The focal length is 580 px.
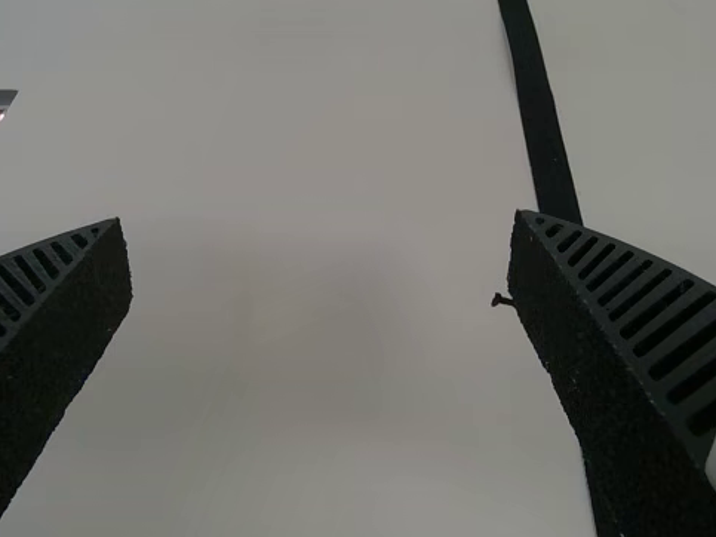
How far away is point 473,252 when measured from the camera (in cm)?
33.1

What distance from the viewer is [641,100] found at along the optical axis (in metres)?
0.40

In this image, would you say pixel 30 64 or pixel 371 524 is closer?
pixel 371 524

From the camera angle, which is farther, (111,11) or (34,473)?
(111,11)

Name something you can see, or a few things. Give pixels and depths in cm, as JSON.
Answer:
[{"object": "black strip", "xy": [538, 89], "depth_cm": 40.9}]

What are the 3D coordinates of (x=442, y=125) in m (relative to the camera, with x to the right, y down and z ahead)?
(0.057, -0.097, 0.389)

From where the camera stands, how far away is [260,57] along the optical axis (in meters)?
0.43

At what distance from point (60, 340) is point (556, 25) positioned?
0.46m

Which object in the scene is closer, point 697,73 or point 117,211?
point 117,211

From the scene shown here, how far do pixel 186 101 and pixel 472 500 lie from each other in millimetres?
312

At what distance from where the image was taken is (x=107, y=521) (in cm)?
25.3

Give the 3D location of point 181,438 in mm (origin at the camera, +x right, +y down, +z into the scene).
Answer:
(-82, 78, 273)

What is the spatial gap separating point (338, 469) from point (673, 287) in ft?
0.68

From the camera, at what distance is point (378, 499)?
0.26 meters

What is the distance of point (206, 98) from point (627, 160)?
28.7cm

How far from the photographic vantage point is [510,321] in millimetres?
306

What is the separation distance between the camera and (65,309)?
97 mm

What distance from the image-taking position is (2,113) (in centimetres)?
39.8
